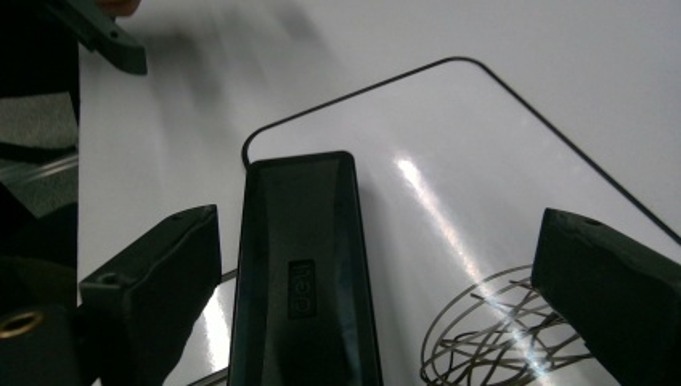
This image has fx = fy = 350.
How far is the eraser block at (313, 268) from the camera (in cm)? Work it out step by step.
Real size ≈ 4.8 cm
Opposite edges: (240, 268), (367, 268)
Size in the image = 367 - 240 = 127 px
Distance from the camera = focal length × real size / size in the image = 350 × 4.8 / 127 = 13.2 cm
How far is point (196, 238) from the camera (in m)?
0.078
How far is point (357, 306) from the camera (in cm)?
12.0
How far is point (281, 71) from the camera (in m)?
0.247
